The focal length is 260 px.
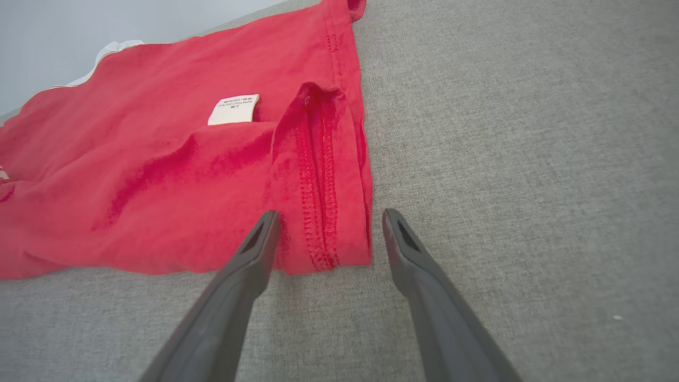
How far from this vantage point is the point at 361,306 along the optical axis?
0.333 feet

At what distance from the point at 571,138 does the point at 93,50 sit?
2.288 feet

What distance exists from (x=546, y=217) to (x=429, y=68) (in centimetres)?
10.5

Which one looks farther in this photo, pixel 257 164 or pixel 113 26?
pixel 113 26

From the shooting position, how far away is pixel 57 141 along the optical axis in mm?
212

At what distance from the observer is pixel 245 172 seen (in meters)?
0.138

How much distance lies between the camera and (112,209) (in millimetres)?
142

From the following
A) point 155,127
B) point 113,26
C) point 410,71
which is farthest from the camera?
point 113,26

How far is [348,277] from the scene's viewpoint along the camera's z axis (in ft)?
0.352

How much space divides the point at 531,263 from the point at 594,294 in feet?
0.070

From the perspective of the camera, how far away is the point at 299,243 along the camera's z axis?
0.363 ft

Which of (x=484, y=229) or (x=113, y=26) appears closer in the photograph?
(x=484, y=229)

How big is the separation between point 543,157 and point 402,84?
8.3 centimetres

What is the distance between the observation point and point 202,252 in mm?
119

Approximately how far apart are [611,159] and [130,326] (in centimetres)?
22.8

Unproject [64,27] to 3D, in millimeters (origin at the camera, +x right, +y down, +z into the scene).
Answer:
(-475, -315, 412)

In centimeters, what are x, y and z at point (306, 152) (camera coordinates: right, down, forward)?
(-1.6, -2.8, 12.5)

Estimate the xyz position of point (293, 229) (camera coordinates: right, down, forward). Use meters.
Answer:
(-0.020, 0.008, 0.113)

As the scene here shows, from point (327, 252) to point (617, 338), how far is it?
10.4 centimetres

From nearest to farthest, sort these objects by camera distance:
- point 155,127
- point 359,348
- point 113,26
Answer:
point 359,348, point 155,127, point 113,26

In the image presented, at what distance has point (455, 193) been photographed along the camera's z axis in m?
0.113

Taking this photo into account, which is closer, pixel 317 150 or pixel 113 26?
pixel 317 150

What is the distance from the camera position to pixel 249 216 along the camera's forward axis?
12.1cm
